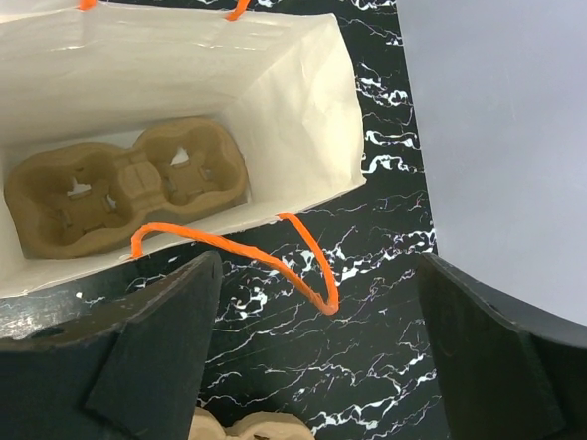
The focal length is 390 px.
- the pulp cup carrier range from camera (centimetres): 37
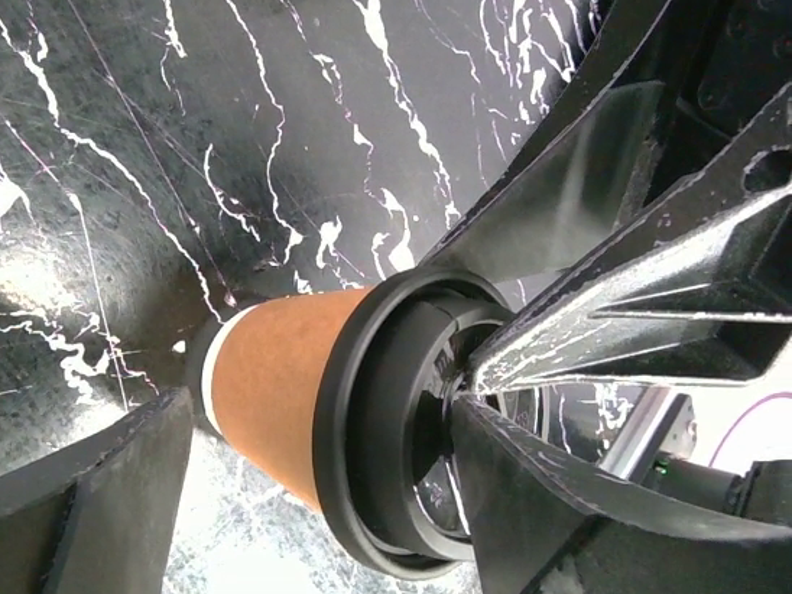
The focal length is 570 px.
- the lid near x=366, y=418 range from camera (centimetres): 14
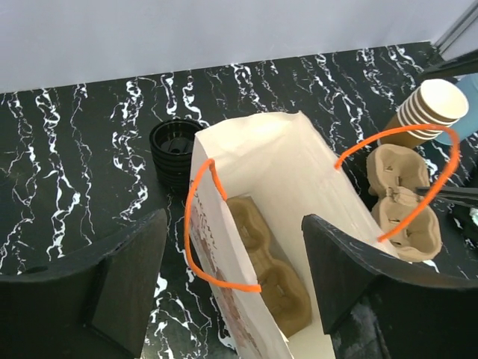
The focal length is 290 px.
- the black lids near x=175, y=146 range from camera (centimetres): 46
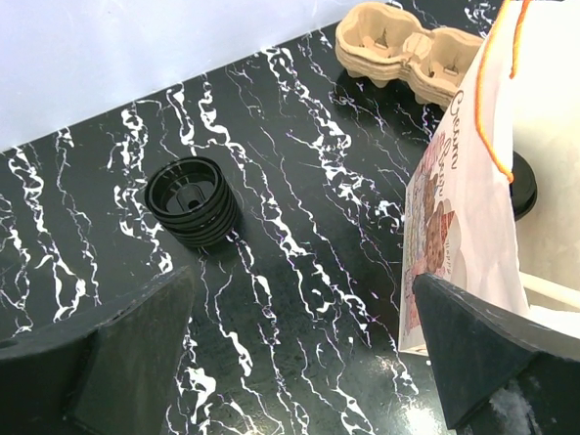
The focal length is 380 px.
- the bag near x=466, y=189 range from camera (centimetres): 26
